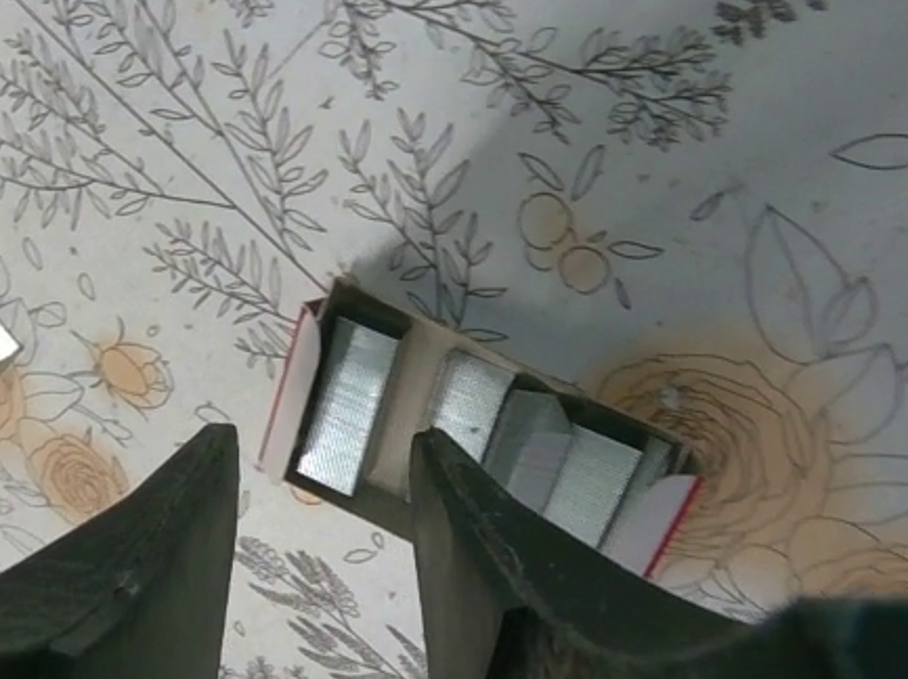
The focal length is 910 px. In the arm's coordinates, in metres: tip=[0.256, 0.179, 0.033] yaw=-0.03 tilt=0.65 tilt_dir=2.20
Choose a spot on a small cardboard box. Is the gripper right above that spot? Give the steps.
Small cardboard box: pixel (347, 313)
Spot straight below the gripper: (378, 388)
Offset right in the image ≈ -0.008 m
Offset up in the image ≈ 0.013 m
Image right, in the arm's axes = (cos(yaw), sin(yaw)) = (cos(-0.03), sin(-0.03)) = (1.000, -0.030)
Image up, in the arm's axes = (-sin(yaw), cos(yaw)) = (0.030, 1.000)
Move = offset right * image right + offset up * image up = -0.008 * (1.000, -0.030) + 0.013 * (0.030, 1.000) = (-0.008, 0.013) m
Goal = tip + move = (0.256, 0.179) + (-0.008, 0.013) = (0.248, 0.192) m
Distance to move = sqrt((-0.008)^2 + 0.013^2) = 0.015 m
Lined up (within 0.02 m)? 0.015 < 0.02, so yes
